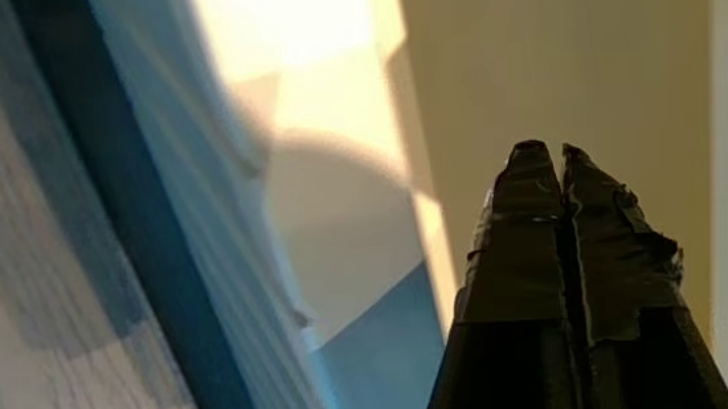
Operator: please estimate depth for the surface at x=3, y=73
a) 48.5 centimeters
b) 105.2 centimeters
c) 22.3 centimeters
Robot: a) 48.5 centimeters
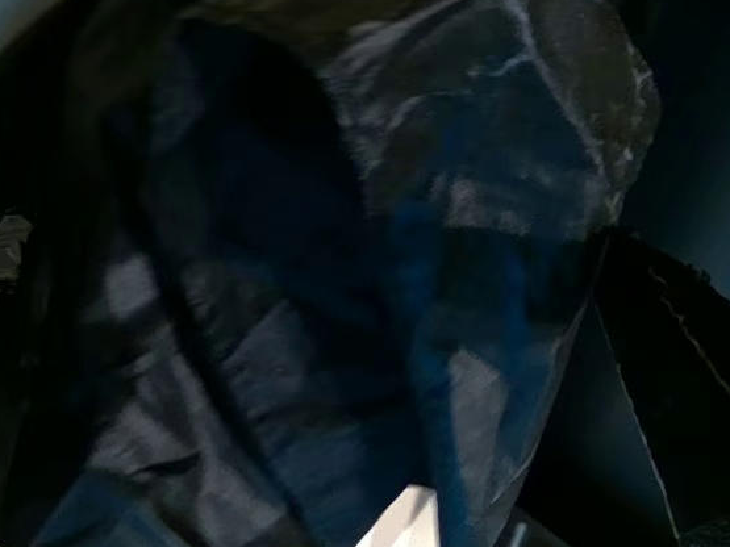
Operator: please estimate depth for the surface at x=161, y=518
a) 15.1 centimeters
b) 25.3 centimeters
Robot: a) 15.1 centimeters
